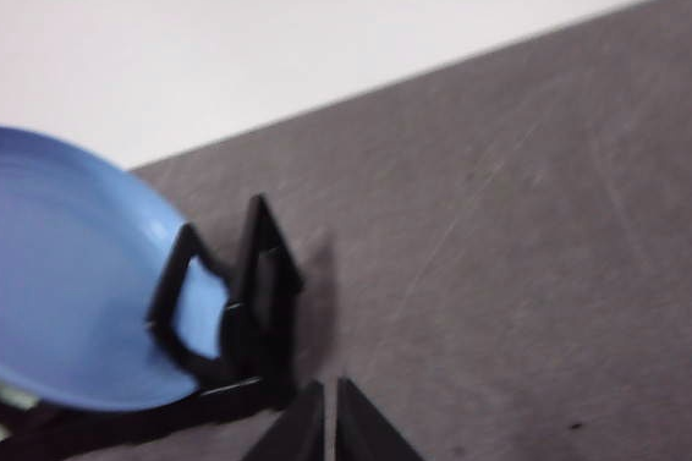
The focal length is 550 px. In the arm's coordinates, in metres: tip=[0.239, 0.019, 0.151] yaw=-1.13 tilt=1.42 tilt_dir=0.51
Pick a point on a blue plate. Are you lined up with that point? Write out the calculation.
Blue plate: pixel (44, 269)
Going straight down, the gripper lands: below the picture
Error right in the picture ~ -0.185 m
Error up in the picture ~ 0.188 m
Picture right, in the arm's axes = (cos(yaw), sin(yaw)) = (cos(-1.13), sin(-1.13)) = (0.427, -0.904)
Picture up, in the arm's axes = (-sin(yaw), cos(yaw)) = (0.904, 0.427)
Move = error right * picture right + error up * picture up = -0.185 * (0.427, -0.904) + 0.188 * (0.904, 0.427) = (0.091, 0.248) m
New position = tip + move = (0.239, 0.019) + (0.091, 0.248) = (0.330, 0.267) m
Length of the move = sqrt(0.091**2 + 0.248**2) = 0.264 m
Lined up (within 0.02 m)? 0.264 >= 0.02, so no
